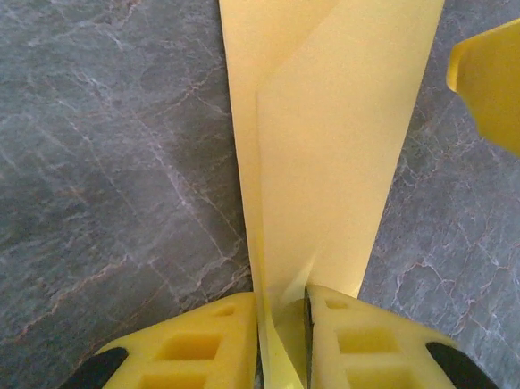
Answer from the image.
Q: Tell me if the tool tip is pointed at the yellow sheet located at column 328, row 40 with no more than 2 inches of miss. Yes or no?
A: no
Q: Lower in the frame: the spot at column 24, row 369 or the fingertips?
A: the spot at column 24, row 369
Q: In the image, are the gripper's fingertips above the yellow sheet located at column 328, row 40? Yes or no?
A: no
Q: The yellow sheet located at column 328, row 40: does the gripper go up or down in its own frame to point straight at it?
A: up
